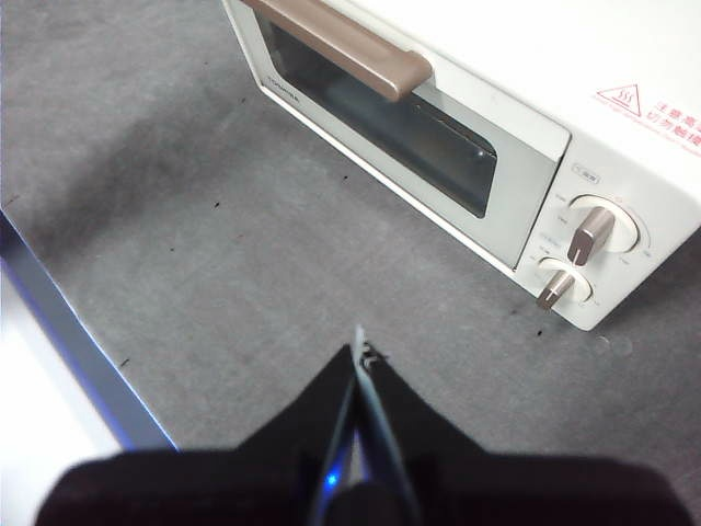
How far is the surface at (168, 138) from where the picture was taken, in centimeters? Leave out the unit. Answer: 49.7
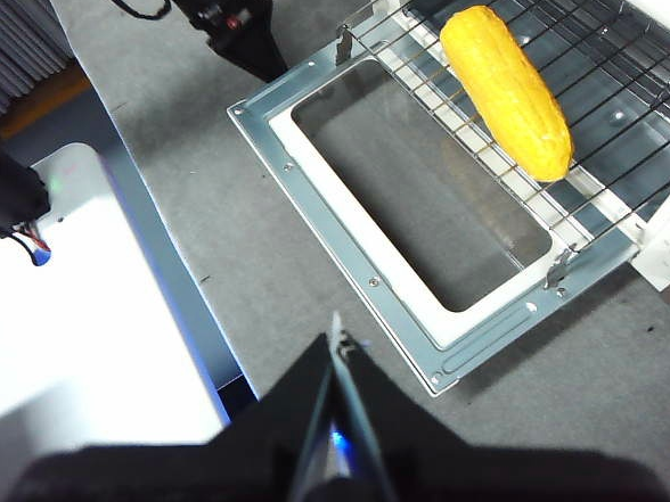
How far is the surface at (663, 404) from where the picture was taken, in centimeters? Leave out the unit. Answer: 33.1
